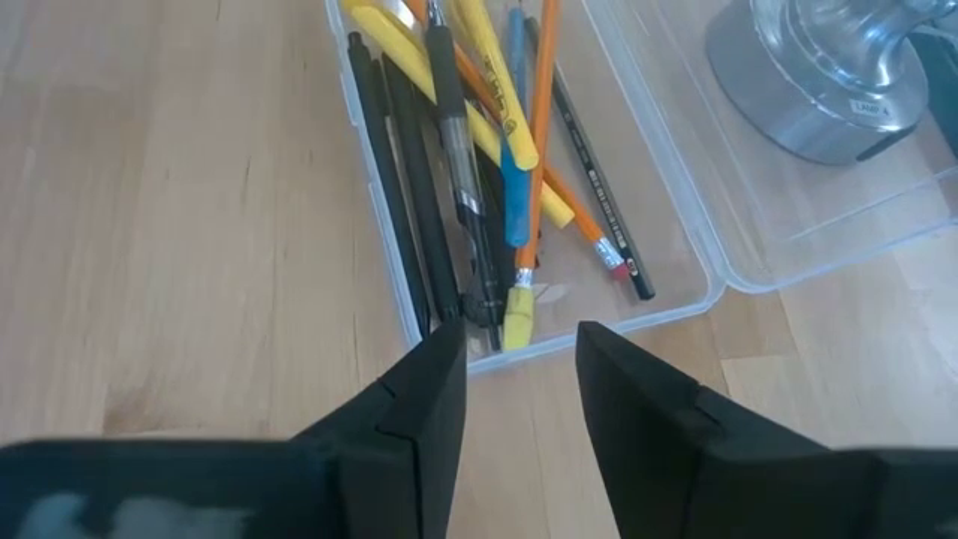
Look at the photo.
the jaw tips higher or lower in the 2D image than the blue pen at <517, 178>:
lower
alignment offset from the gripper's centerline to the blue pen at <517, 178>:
4 mm to the right, then 22 mm up
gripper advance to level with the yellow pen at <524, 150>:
95 mm
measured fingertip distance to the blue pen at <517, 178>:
99 mm
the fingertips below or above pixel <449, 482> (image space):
above
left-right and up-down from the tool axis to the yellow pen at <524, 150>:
6 mm to the right, then 33 mm up
